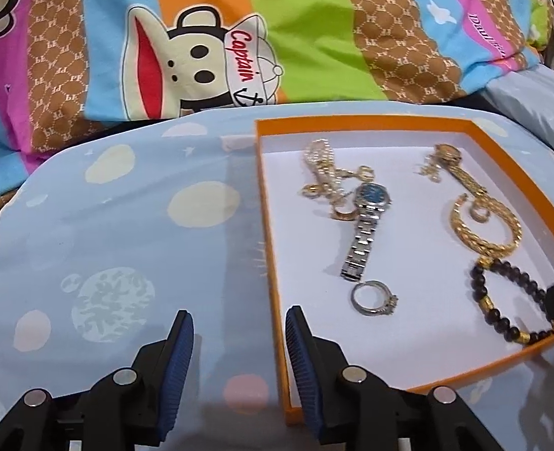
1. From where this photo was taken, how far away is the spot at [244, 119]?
I'd say 30.3 cm.
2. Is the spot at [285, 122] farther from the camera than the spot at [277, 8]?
No
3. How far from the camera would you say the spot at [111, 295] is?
The spot at [111, 295] sits about 15.1 cm away.
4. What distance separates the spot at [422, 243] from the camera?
Its depth is about 17.7 cm.
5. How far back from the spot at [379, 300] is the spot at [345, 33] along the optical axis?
Close to 24.1 cm.
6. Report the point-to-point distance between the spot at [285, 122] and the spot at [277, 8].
Around 25.3 cm, point to point.
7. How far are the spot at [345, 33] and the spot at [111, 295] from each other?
Around 44.9 cm.
